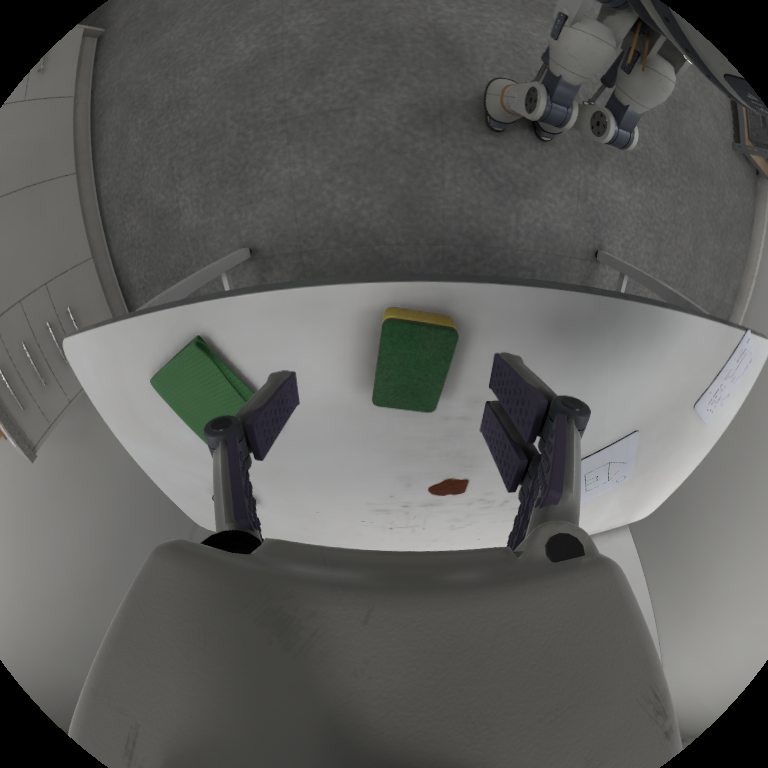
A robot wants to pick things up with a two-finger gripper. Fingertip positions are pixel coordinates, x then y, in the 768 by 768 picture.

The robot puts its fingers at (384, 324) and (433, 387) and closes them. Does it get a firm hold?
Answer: No

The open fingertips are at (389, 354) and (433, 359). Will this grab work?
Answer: No

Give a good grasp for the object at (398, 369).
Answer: [[367, 351], [454, 362]]

